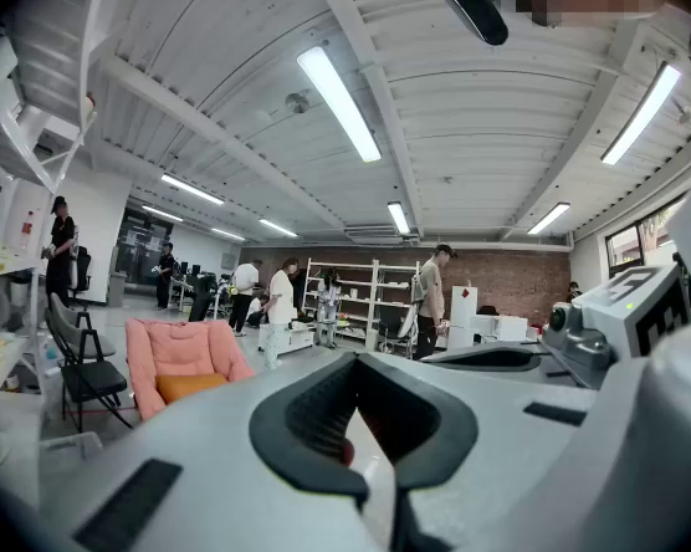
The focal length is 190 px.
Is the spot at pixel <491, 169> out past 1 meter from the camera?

Yes.

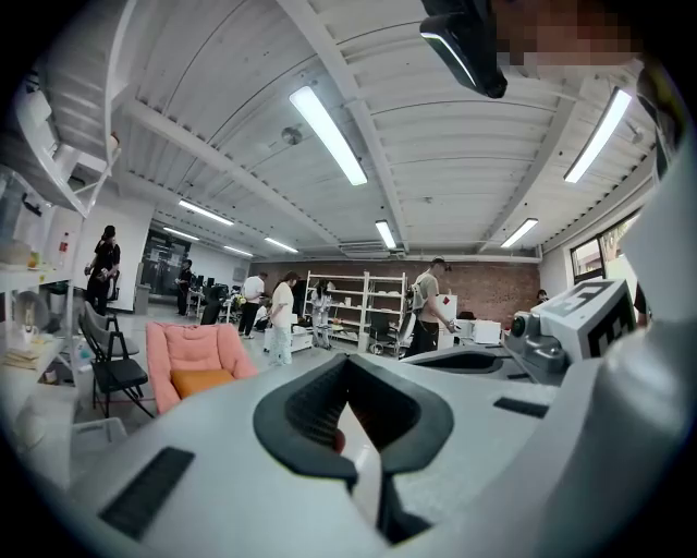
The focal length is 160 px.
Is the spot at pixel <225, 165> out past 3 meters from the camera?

No.

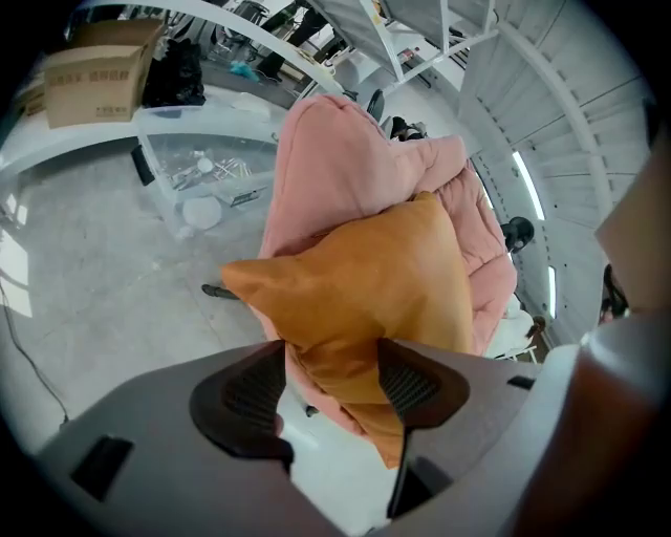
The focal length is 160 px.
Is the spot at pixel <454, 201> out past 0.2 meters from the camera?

Yes.

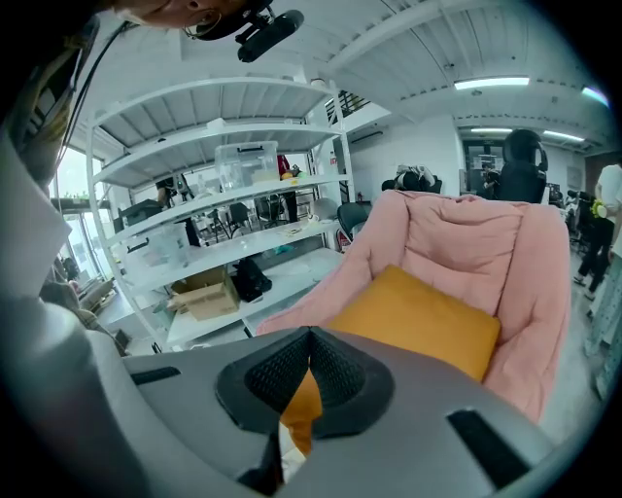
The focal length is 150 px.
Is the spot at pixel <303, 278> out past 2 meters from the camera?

No.

